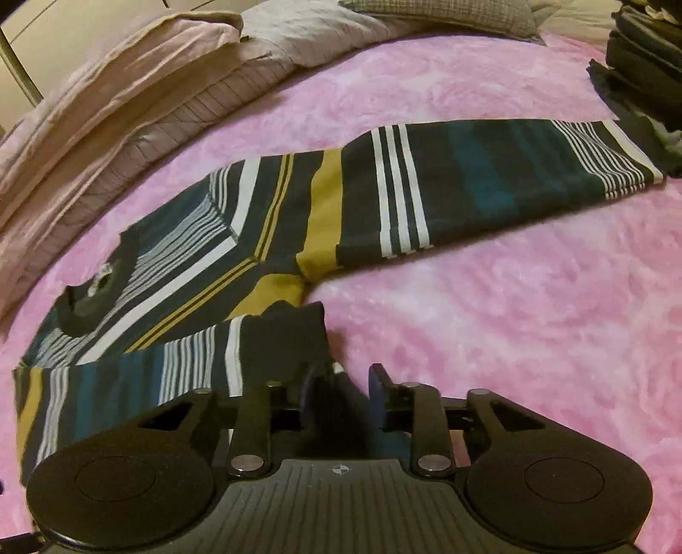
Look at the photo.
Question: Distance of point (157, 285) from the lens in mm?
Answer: 286 millimetres

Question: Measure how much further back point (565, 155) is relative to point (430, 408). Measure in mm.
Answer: 142 millimetres

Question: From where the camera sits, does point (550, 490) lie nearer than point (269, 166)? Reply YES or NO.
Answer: YES

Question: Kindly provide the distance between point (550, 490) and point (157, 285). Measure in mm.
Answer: 328 millimetres

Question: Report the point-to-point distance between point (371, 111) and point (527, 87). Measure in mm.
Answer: 225 millimetres

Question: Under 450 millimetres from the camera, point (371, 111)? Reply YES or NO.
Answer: YES

